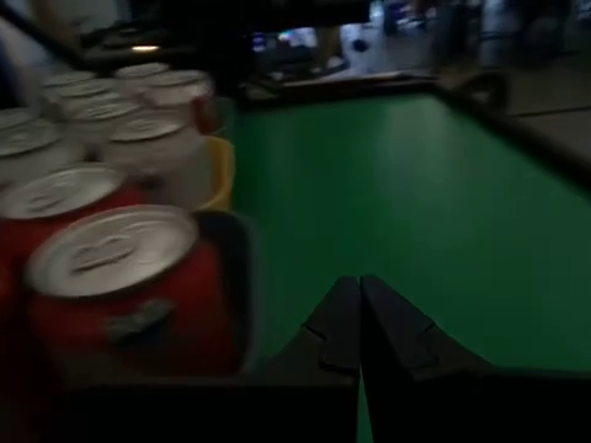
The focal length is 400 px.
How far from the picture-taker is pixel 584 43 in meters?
3.980

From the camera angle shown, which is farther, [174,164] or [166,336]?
[174,164]

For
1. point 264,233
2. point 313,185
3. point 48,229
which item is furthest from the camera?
point 313,185

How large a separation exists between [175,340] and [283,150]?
0.433m

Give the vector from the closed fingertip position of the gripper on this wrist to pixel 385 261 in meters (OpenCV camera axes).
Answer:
(0.061, 0.014, 0.217)

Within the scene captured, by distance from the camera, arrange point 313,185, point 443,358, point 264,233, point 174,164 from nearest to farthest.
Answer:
point 443,358 → point 174,164 → point 264,233 → point 313,185

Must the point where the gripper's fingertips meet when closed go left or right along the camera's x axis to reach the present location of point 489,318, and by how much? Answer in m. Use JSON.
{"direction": "right", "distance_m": 0.118}

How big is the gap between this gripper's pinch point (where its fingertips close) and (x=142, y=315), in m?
0.066

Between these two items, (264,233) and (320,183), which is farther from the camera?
(320,183)

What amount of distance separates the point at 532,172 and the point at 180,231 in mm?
418

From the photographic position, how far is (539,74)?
11.258ft

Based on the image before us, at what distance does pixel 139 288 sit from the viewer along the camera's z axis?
129mm

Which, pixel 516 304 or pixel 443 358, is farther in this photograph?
pixel 516 304

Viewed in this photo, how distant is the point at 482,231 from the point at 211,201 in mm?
236

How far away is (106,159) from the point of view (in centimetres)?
24.8

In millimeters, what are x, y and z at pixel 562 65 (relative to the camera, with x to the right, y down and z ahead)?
(2438, -1425, 3565)

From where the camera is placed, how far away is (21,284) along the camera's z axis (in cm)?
15.9

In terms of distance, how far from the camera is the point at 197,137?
0.265 meters

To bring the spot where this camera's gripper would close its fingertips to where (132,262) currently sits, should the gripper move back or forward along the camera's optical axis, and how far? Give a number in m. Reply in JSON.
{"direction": "forward", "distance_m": 0.026}

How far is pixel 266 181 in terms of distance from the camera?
46.8 cm

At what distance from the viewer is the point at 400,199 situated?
408 mm

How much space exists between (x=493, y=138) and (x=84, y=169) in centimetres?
49.2

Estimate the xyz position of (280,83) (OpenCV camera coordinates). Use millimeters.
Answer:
(-29, -266, 770)

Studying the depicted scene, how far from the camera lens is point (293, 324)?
277 millimetres

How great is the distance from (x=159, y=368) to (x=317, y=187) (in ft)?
1.078

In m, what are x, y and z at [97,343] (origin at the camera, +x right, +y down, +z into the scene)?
(-0.062, 0.038, 0.125)

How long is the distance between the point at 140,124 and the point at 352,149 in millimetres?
318
